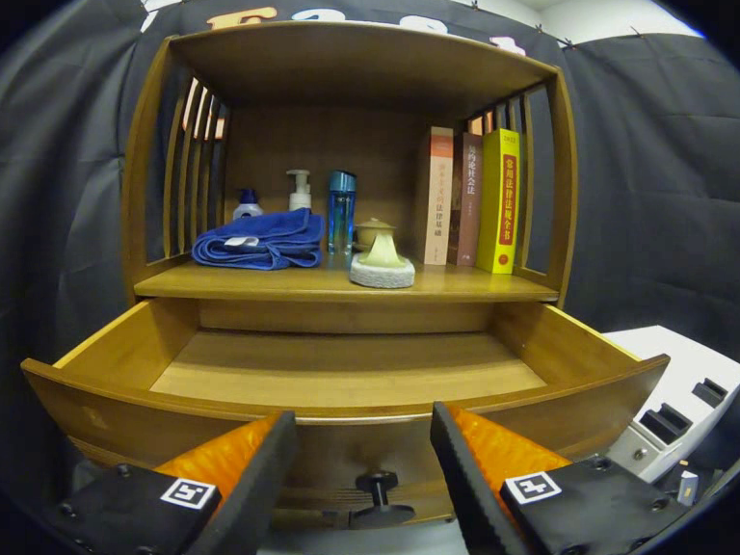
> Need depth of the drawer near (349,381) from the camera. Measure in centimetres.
~35.4 centimetres
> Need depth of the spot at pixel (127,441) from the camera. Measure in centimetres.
~13.3 centimetres
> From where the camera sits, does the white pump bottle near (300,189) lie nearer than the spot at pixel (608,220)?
yes
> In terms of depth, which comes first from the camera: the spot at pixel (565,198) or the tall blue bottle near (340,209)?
the spot at pixel (565,198)
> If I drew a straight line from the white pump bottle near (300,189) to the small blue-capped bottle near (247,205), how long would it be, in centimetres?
~11.2 centimetres
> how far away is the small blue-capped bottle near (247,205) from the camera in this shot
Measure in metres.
~0.579 metres
